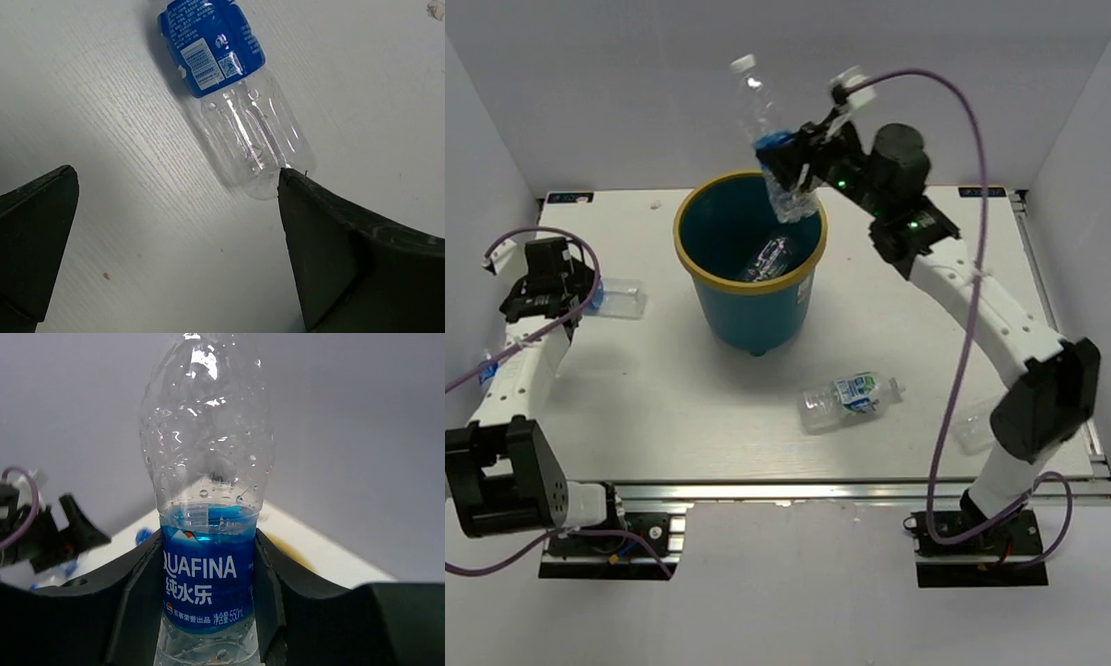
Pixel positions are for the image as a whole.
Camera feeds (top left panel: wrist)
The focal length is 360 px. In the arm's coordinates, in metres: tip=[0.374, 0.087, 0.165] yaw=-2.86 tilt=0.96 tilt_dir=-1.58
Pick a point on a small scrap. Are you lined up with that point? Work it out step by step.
Small scrap: pixel (437, 7)
Spot straight below the gripper: (114, 159)
Error right in the picture ≈ 0.349 m
Error up in the picture ≈ 0.162 m
Picture right, in the arm's axes = (cos(yaw), sin(yaw)) = (cos(-2.86), sin(-2.86)) = (-0.961, -0.278)
Picture up, in the arm's axes = (-sin(yaw), cos(yaw)) = (0.278, -0.961)
Move = error right · picture right + error up · picture up = 0.349 · (-0.961, -0.278) + 0.162 · (0.278, -0.961) = (-0.290, -0.253) m
New position = tip + move = (0.374, 0.087) + (-0.290, -0.253) = (0.084, -0.166) m
Distance to move = √((-0.290)² + (-0.253)²) = 0.385 m
Lined up (within 0.02 m)? 0.385 ≥ 0.02, so no
